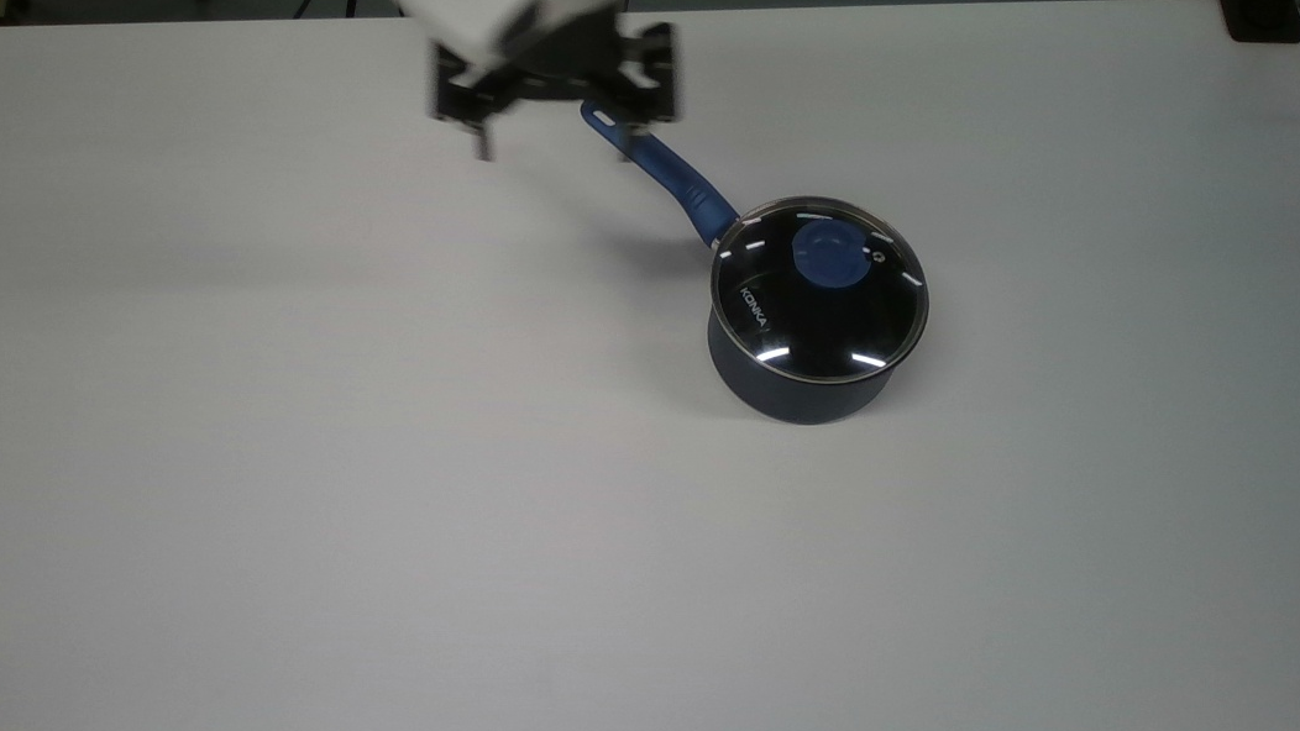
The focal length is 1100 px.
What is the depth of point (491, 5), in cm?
51.5
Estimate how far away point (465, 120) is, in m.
0.677
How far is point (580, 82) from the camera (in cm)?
63.6
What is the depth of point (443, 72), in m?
0.636
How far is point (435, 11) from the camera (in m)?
0.519
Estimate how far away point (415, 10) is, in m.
0.527
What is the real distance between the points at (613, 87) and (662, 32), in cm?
4.7
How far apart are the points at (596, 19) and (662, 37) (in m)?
0.070
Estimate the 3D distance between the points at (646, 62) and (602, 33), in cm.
5.7
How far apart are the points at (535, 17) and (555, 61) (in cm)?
5.5
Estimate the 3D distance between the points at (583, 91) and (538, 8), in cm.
11.4
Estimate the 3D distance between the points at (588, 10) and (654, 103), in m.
0.108
